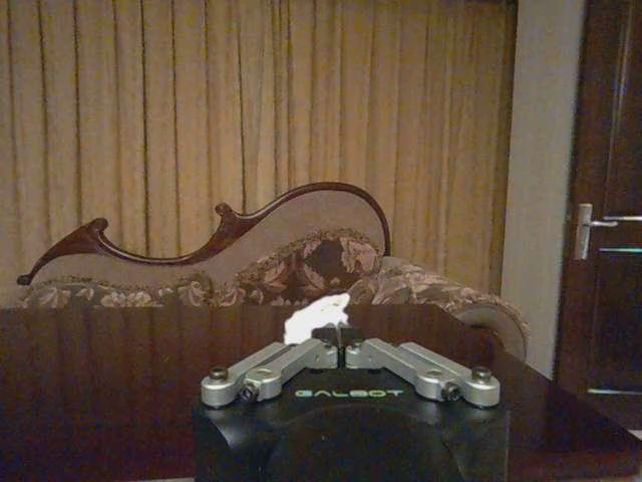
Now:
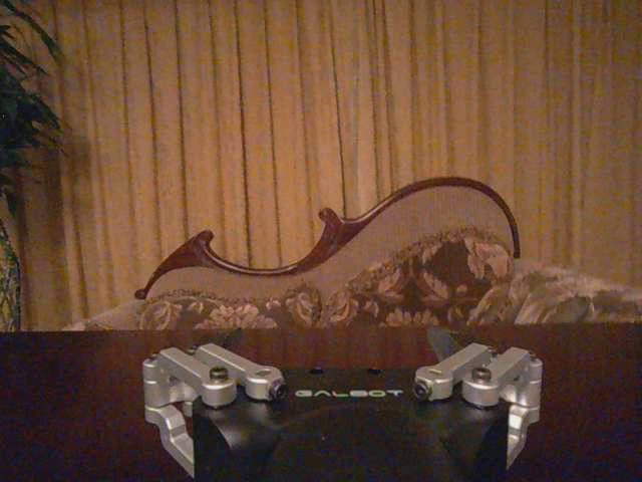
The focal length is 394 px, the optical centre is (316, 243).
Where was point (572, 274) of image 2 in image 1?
[420, 270]
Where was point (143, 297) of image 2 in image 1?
[27, 283]
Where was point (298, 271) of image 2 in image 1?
[193, 261]
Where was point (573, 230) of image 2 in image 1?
[439, 234]
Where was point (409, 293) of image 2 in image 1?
[291, 283]
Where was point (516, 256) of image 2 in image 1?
[386, 254]
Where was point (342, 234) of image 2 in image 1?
[237, 228]
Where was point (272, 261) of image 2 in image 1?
[168, 251]
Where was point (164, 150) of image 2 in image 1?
[56, 131]
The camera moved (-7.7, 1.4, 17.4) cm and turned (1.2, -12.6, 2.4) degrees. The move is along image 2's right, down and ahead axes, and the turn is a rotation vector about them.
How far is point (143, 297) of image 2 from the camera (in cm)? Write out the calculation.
Same point in image 1: (27, 283)
Lens distortion: small
Without the rotation = (27, 283) rotated by (-1.2, 12.6, -2.4) degrees = (145, 295)
Shift in x = 145 − 143 = 2 px, too small to triangulate
Estimated depth ≈ 175.7 cm
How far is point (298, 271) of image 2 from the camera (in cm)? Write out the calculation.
Same point in image 1: (193, 261)
Lens distortion: small
Without the rotation = (193, 261) rotated by (-1.2, 12.6, -2.4) degrees = (284, 272)
Shift in x = 284 − 298 = -14 px
Pixels from centre = 284 − 316 = -32 px
Depth = (focal length × move right − pixels from centre × move ahead) ÷ shift = (394 × (-7.7) − (-32) × 17.4) ÷ (-14) = (-3033.8 − (-556.8)) ÷ (-14) = -2477 ÷ (-14) = 176.9 cm
